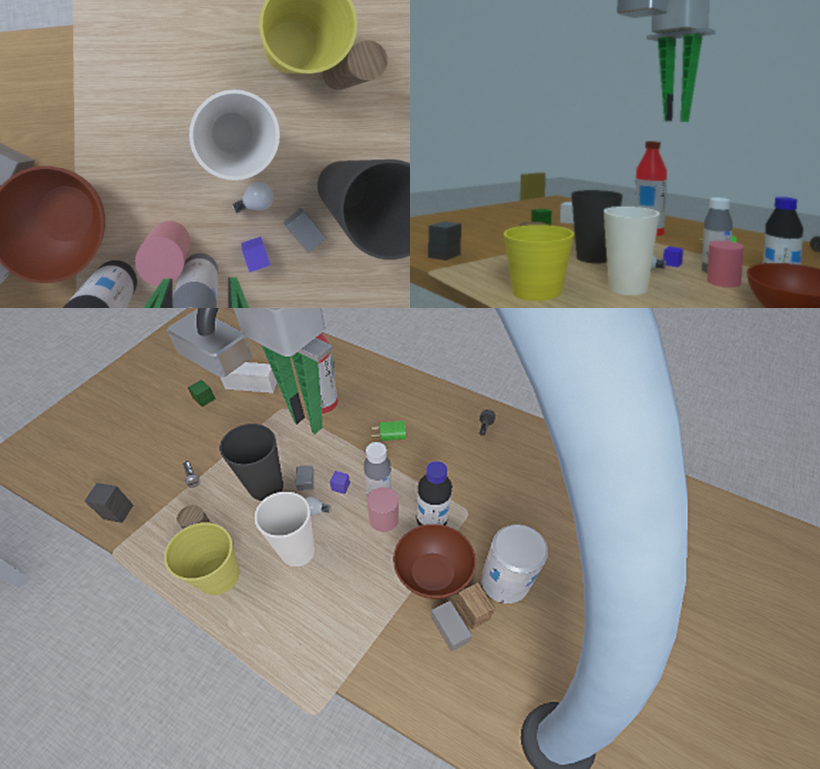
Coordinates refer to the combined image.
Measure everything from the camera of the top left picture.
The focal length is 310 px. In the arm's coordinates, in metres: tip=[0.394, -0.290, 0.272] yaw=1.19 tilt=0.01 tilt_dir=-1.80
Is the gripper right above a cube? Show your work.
Cube: pixel (254, 254)
Spot straight below the gripper: (216, 189)
Error right in the picture ~ 0.042 m
Error up in the picture ~ -0.067 m
Picture right, in the arm's axes = (cos(yaw), sin(yaw)) = (cos(1.19), sin(1.19)) = (0.372, 0.928)
Picture up, in the arm's axes = (-sin(yaw), cos(yaw)) = (-0.928, 0.372)
Move = error right * picture right + error up * picture up = 0.042 * (0.372, 0.928) + (-0.067) * (-0.928, 0.372) = (0.078, 0.014) m
Target = tip + move = (0.394, -0.290) + (0.078, 0.014) = (0.472, -0.276) m
Distance to move = sqrt(0.078**2 + 0.014**2) = 0.079 m
Lined up (within 0.02 m)? 0.079 >= 0.02, so no
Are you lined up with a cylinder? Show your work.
Cylinder: pixel (163, 252)
Spot straight below the gripper: (216, 189)
Error right in the picture ~ -0.052 m
Error up in the picture ~ -0.052 m
Picture right, in the arm's axes = (cos(yaw), sin(yaw)) = (cos(1.19), sin(1.19)) = (0.372, 0.928)
Picture up, in the arm's axes = (-sin(yaw), cos(yaw)) = (-0.928, 0.372)
Move = error right * picture right + error up * picture up = -0.052 * (0.372, 0.928) + (-0.052) * (-0.928, 0.372) = (0.029, -0.068) m
Target = tip + move = (0.394, -0.290) + (0.029, -0.068) = (0.423, -0.358) m
Distance to move = sqrt(0.029**2 + (-0.068)**2) = 0.074 m
Lined up (within 0.02 m)? 0.074 >= 0.02, so no
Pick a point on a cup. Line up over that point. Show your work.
Cup: pixel (234, 135)
Spot straight below the gripper: (216, 189)
Error right in the picture ~ 0.022 m
Error up in the picture ~ 0.064 m
Picture right, in the arm's axes = (cos(yaw), sin(yaw)) = (cos(1.19), sin(1.19)) = (0.372, 0.928)
Picture up, in the arm's axes = (-sin(yaw), cos(yaw)) = (-0.928, 0.372)
Move = error right * picture right + error up * picture up = 0.022 * (0.372, 0.928) + 0.064 * (-0.928, 0.372) = (-0.051, 0.044) m
Target = tip + move = (0.394, -0.290) + (-0.051, 0.044) = (0.343, -0.246) m
Distance to move = sqrt((-0.051)**2 + 0.044**2) = 0.067 m
Lined up already (within 0.02 m)? 0.067 >= 0.02, so no
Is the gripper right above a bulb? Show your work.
Bulb: pixel (254, 198)
Spot straight below the gripper: (216, 189)
Error right in the picture ~ 0.043 m
Error up in the picture ~ -0.004 m
Picture right, in the arm's axes = (cos(yaw), sin(yaw)) = (cos(1.19), sin(1.19)) = (0.372, 0.928)
Picture up, in the arm's axes = (-sin(yaw), cos(yaw)) = (-0.928, 0.372)
Move = error right * picture right + error up * picture up = 0.043 * (0.372, 0.928) + (-0.004) * (-0.928, 0.372) = (0.020, 0.038) m
Target = tip + move = (0.394, -0.290) + (0.020, 0.038) = (0.414, -0.252) m
Distance to move = sqrt(0.020**2 + 0.038**2) = 0.043 m
Lined up (within 0.02 m)? 0.043 >= 0.02, so no
